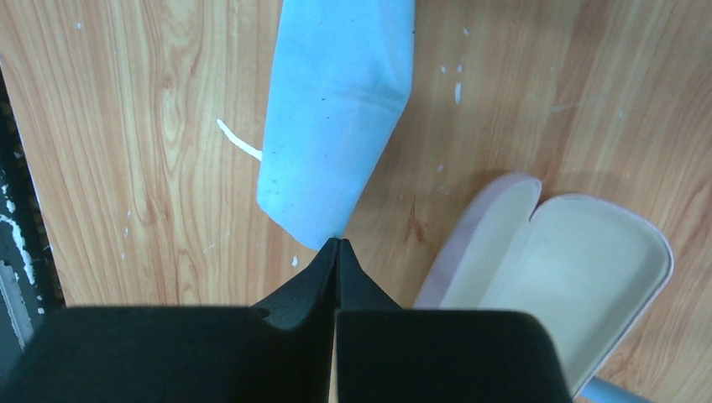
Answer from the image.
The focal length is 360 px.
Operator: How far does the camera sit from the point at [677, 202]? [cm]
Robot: 19.7 centimeters
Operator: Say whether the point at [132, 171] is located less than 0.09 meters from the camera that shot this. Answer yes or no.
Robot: no
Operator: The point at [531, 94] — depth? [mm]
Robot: 173 millimeters
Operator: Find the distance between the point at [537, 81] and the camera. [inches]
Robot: 6.7 inches
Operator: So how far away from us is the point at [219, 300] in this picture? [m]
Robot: 0.218 meters
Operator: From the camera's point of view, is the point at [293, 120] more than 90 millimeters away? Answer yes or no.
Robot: yes
